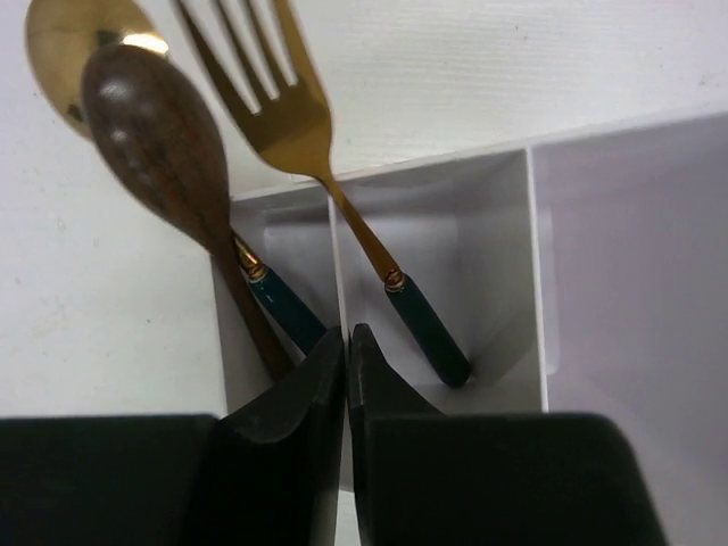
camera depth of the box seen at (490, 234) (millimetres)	181
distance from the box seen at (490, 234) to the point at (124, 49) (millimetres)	137
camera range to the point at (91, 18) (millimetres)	116
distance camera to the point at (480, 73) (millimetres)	213
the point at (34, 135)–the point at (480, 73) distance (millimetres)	225
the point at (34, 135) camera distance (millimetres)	226
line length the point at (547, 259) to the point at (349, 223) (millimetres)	113
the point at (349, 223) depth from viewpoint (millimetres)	152
